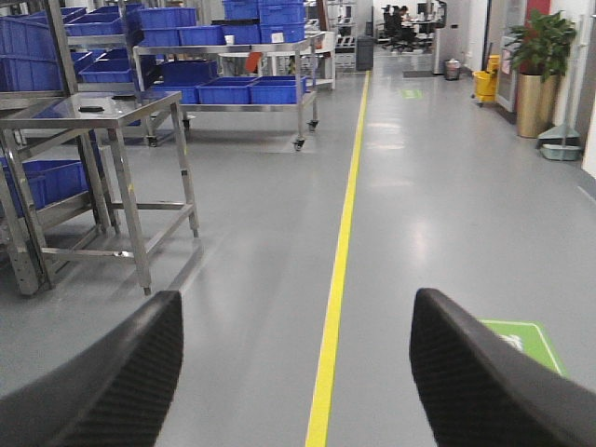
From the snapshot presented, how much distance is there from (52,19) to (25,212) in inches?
36.84

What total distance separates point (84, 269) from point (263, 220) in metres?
0.97

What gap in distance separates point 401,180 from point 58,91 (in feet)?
7.07

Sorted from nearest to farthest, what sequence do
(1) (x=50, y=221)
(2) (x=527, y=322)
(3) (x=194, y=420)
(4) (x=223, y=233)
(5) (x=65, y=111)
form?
(3) (x=194, y=420) < (2) (x=527, y=322) < (5) (x=65, y=111) < (1) (x=50, y=221) < (4) (x=223, y=233)

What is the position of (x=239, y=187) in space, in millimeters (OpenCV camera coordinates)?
(-421, -151, 3227)

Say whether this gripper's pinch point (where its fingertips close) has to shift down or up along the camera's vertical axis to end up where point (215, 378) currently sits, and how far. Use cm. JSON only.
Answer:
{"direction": "down", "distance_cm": 53.8}

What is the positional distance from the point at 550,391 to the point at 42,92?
2.50 meters

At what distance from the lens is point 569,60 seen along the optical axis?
12.111ft

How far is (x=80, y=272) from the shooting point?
2.24 meters

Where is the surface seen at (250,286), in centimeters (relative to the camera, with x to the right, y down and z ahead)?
(-22.3, 34.5, 205.8)

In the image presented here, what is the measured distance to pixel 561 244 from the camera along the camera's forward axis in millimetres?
2311

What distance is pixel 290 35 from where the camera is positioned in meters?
3.89

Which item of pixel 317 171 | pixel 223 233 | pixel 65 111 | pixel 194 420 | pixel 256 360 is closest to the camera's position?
pixel 194 420

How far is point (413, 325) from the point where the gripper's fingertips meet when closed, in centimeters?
2.9

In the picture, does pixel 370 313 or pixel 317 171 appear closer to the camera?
pixel 370 313

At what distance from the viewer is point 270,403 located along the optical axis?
144.4cm

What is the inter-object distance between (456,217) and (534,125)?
1978 millimetres

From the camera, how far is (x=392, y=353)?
163.2cm

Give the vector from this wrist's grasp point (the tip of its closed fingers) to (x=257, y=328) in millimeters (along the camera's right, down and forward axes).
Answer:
(-164, 431, 1668)

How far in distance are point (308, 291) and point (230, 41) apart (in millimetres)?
2700

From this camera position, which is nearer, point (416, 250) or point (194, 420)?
point (194, 420)

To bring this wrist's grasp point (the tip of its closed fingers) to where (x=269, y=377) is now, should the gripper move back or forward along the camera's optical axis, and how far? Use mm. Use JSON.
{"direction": "forward", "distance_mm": 1428}

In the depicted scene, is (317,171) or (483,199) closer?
(483,199)

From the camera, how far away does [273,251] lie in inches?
92.37

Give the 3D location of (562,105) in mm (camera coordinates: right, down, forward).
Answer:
(2139, -846, 3803)

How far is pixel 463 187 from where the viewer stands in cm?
305.4

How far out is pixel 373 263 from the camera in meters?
2.21
